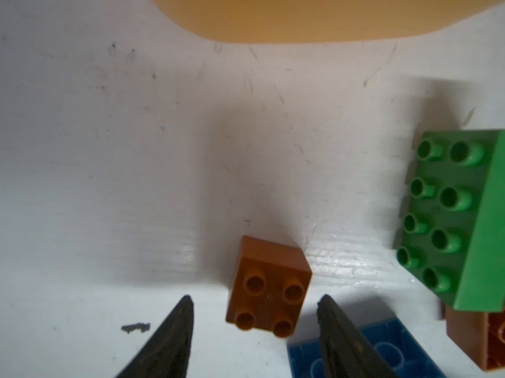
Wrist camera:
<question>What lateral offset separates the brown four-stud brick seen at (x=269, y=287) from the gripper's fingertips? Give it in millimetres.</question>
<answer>Right 7 mm</answer>
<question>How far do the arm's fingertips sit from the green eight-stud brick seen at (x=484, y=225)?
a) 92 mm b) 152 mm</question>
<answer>a</answer>
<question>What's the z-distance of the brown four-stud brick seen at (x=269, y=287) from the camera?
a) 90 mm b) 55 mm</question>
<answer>a</answer>
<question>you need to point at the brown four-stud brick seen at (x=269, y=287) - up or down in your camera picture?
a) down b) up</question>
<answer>b</answer>
